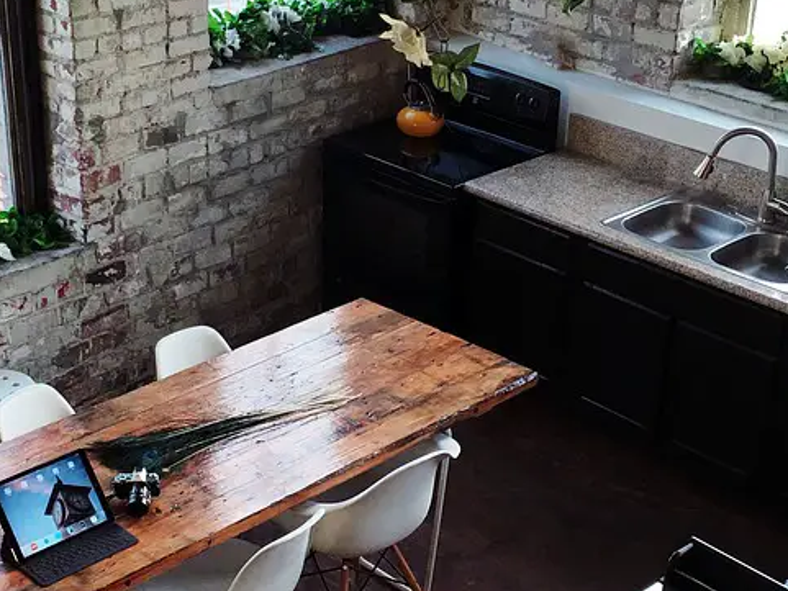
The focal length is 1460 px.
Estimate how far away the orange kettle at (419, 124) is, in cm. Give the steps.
Endpoints: (395, 118), (443, 126)
True span ~ 21.3 cm
Span in the image = sqrt((443 - 395)**2 + (126 - 118)**2) = 49 px
Depth = focal length * true span / span in the image = 1460 * 21.3 / 49 = 634.7 cm
